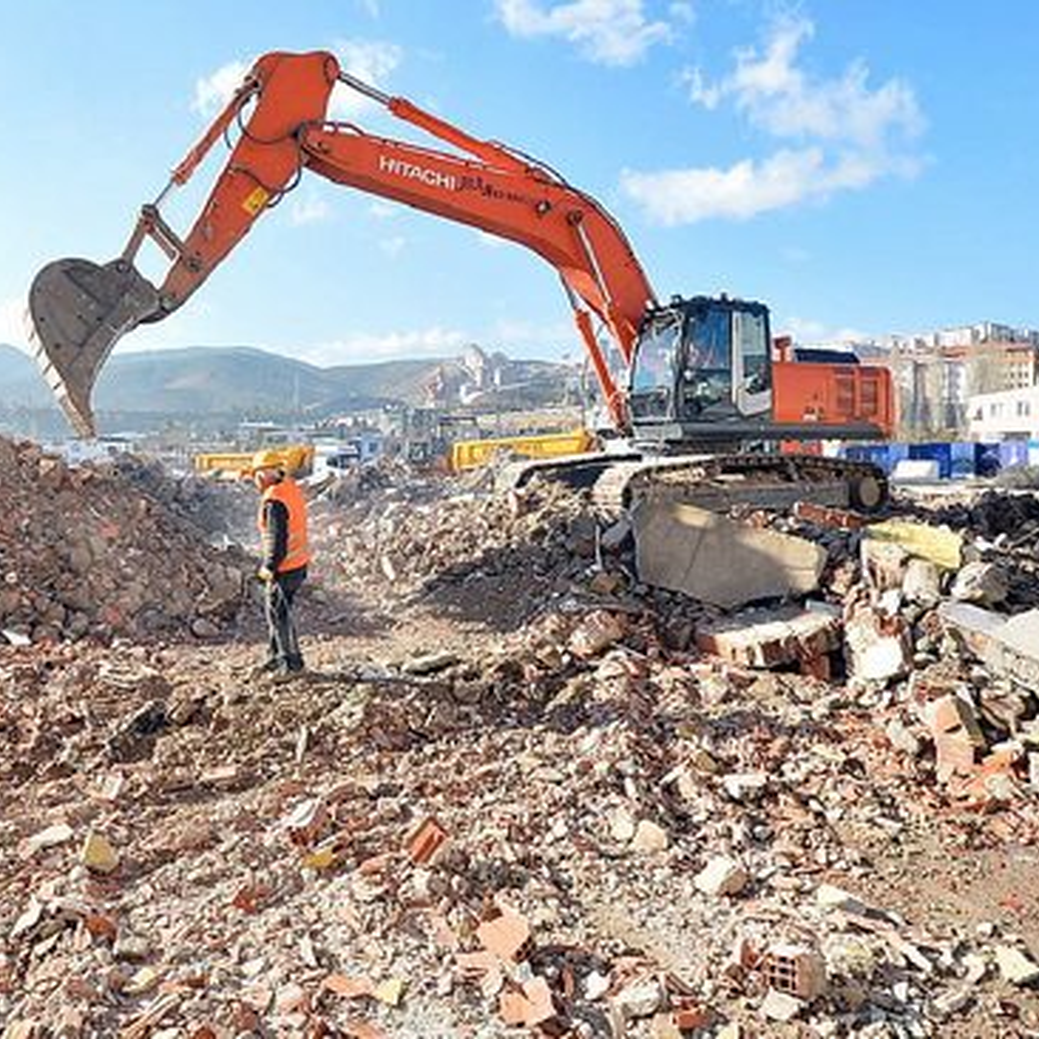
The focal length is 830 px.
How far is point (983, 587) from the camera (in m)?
5.312
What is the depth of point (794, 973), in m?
2.666
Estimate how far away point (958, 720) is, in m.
4.352
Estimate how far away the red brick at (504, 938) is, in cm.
287.5
